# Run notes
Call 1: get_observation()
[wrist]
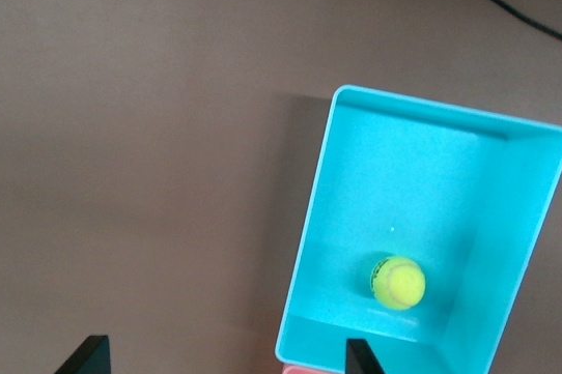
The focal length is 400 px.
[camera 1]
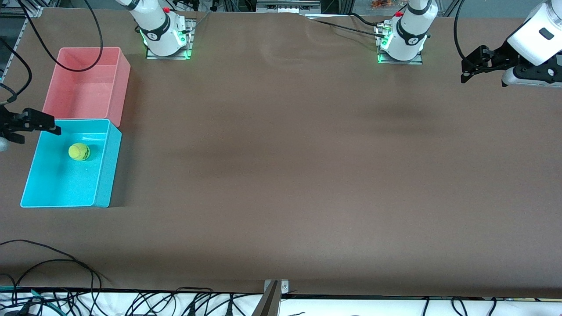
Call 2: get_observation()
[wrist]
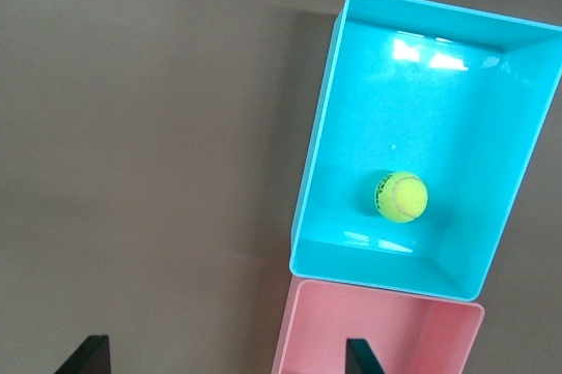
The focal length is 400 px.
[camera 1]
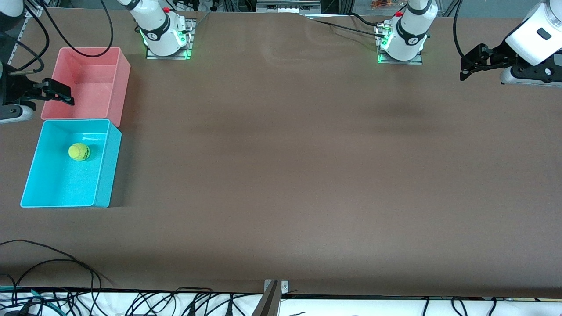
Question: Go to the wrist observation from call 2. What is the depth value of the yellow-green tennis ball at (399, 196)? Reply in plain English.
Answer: The depth of the yellow-green tennis ball at (399, 196) is 0.497 meters.

